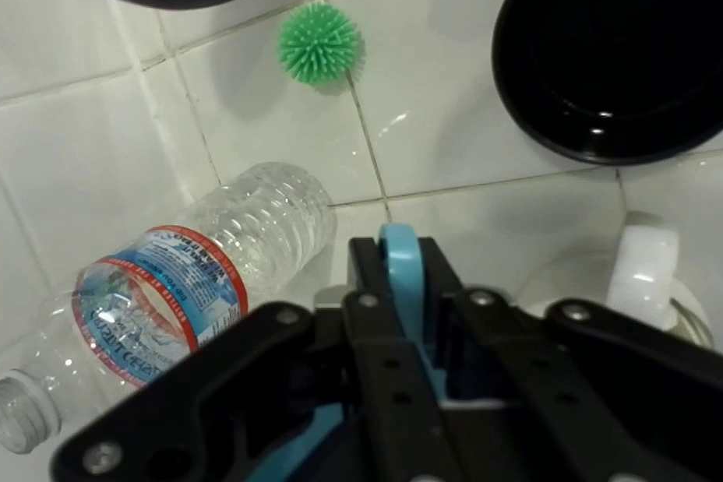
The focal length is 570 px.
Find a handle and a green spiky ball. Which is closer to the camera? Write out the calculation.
Handle: at (644, 269), depth ≈ 19.2 cm
Green spiky ball: at (319, 35), depth ≈ 26.6 cm
Compare the depths: 19.2 < 26.6
Answer: handle
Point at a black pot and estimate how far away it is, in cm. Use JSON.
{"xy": [641, 33], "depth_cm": 21.4}
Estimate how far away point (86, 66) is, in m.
0.341
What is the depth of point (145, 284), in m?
0.224
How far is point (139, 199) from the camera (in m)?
0.356
